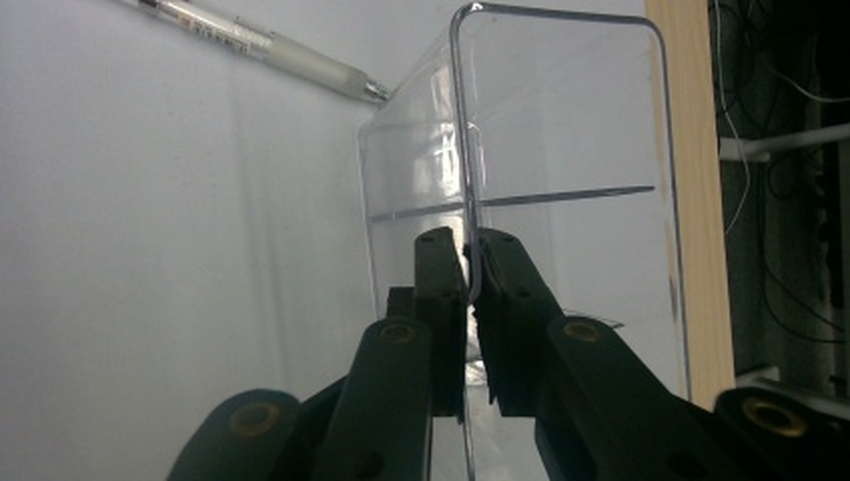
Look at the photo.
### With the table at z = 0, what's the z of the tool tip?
3.3 inches

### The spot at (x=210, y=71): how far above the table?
0.0 inches

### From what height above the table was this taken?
7.1 inches

